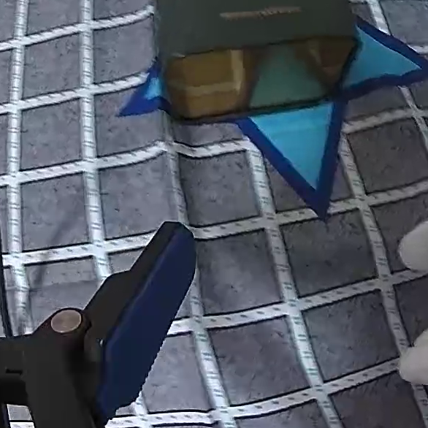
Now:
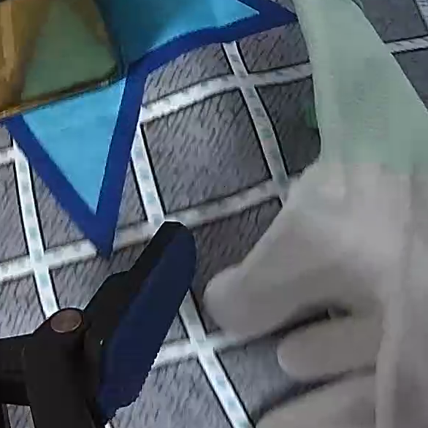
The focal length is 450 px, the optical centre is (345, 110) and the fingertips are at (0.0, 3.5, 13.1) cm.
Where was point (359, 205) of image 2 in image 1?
out of view
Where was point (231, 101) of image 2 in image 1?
[409, 125]
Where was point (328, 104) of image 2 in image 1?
out of view
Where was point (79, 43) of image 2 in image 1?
[299, 74]
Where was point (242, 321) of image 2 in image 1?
[419, 264]
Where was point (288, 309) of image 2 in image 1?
out of view
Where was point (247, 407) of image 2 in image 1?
[407, 327]
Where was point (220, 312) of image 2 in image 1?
[407, 257]
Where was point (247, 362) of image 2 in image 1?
[411, 294]
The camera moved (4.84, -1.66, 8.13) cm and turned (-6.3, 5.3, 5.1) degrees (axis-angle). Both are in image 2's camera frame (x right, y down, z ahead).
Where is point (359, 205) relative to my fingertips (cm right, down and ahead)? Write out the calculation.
Same point in image 1: out of view, so can't triangulate
Depth by eye ~ 11.7 cm
Right of the camera = (x - centre x) * depth / focal length = (359 - 345) * 11.7 / 450 = 0.4 cm
Down from the camera = (y - centre y) * depth / focal length = (205 - 110) * 11.7 / 450 = 2.5 cm
Offset = (right, down, depth) - fingertips = (0.4, 2.5, 11.7) - (0.0, 3.5, 13.1) = (0.4, -1.0, -1.4) cm
Between the fingers? maybe
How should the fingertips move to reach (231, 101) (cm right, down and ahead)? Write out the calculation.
Same point in image 1: (409, 125)
Lens distortion: small
Corrected for the turn = (409, 125) rotated by (6.3, -5.3, -5.1) degrees = (366, 72)
Shift in x = 366 - 231 = 135 px
Pixels from centre = 366 - 345 = 21 px
Depth = (focal length * move right - pixels from centre * move ahead) / shift = (450 * 4.84 - 21 * 8.13) / 135 = (2178 - 170.73) / 135 = 2007.27 / 135 = 14.9 cm
Right of the camera = (x - centre x) * depth / focal length = (231 - 345) * 14.9 / 450 = -3.8 cm
Down from the camera = (y - centre y) * depth / focal length = (101 - 110) * 14.9 / 450 = -0.3 cm
Offset = (right, down, depth) - fingertips = (-3.8, -0.3, 14.9) - (0.0, 3.5, 13.1) = (-3.8, -3.8, 1.8) cm
Between the fingers? no
